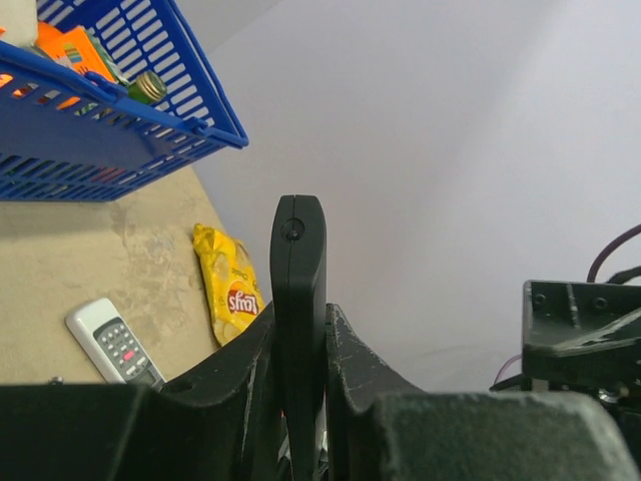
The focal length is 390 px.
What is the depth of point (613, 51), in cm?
68.3
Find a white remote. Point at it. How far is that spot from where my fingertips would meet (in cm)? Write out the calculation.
Where the fingertips would meet: at (305, 308), depth: about 14.8 cm
White remote: at (96, 325), depth: about 39.7 cm
Forward = object depth - fingertip depth = 39.7 - 14.8 = 24.9 cm
Right of the fingertips: about -22.8 cm
Down from the fingertips: about 5.9 cm
Total distance = sqrt(forward^2 + right^2 + down^2) = sqrt(24.9^2 + (-22.8)^2 + 5.9^2) = 34.3 cm
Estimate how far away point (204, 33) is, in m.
0.765
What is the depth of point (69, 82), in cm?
23.7
